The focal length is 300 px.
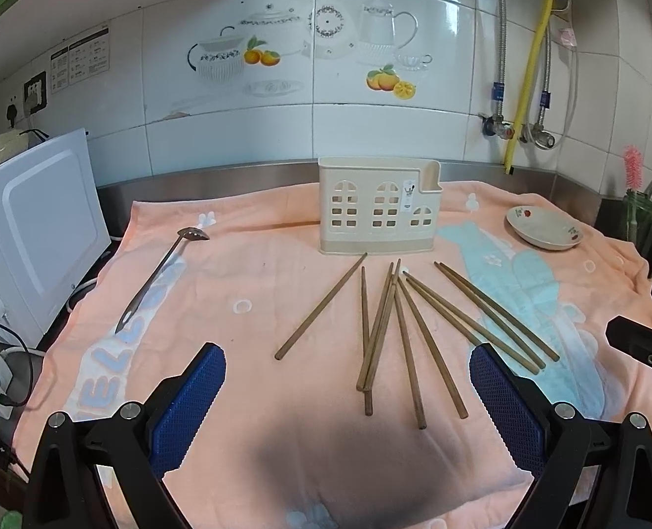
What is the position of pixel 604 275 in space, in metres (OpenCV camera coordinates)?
(0.515, 0.024, 0.387)

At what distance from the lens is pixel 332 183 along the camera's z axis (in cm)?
41.8

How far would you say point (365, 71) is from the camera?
474mm

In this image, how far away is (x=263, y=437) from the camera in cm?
22.8

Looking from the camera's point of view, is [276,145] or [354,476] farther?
[276,145]

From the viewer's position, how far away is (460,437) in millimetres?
218

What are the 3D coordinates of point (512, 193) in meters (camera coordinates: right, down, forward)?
(0.426, -0.163, 0.592)

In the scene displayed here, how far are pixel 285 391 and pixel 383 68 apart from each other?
54.6cm

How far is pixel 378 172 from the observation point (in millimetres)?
408

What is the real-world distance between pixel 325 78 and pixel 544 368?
1.844 ft

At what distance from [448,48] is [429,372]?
0.58m

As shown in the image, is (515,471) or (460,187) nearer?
(515,471)

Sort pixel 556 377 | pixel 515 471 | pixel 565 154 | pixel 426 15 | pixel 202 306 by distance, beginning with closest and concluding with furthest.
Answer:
pixel 515 471, pixel 556 377, pixel 202 306, pixel 426 15, pixel 565 154

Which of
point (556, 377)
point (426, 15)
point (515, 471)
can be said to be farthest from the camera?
point (426, 15)

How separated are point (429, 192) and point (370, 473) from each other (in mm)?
383

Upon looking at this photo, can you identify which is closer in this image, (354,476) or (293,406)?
(354,476)

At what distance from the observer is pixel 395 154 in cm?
57.3

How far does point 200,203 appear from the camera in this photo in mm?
539

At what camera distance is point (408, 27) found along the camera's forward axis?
16.83 inches

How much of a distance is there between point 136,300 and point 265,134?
362mm

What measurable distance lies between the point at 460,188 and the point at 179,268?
56.2 cm

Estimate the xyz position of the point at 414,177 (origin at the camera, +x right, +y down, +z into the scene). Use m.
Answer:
(0.127, -0.127, 0.414)

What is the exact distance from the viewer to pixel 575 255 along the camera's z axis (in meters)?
0.45
